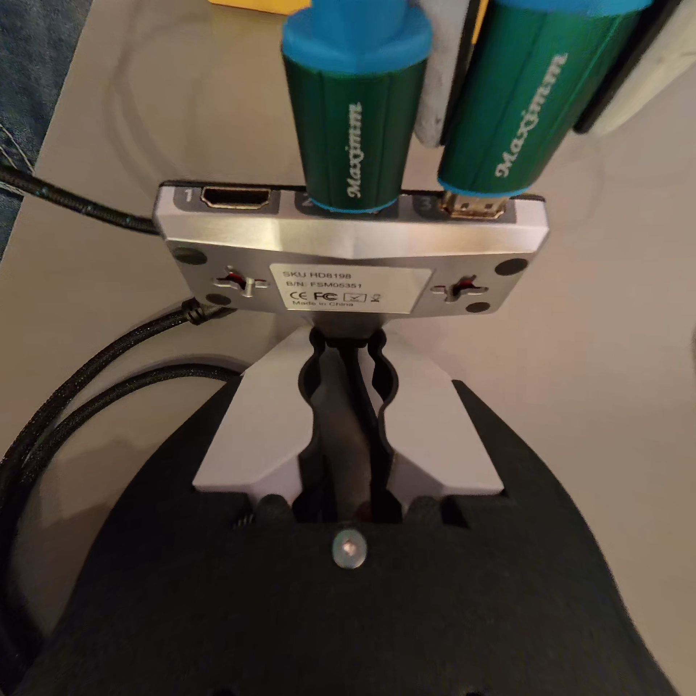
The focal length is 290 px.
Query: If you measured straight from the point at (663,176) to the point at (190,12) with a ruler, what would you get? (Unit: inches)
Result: It's about 13.4in.
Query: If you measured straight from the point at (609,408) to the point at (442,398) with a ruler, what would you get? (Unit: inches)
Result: It's about 5.9in.
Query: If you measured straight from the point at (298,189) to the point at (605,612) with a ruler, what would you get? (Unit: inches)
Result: It's about 3.8in.
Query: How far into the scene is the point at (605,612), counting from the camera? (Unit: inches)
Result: About 1.8in from the camera.
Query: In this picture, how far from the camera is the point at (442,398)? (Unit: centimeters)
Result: About 8.6cm.
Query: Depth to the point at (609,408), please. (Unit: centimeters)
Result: The depth is 16.9cm.
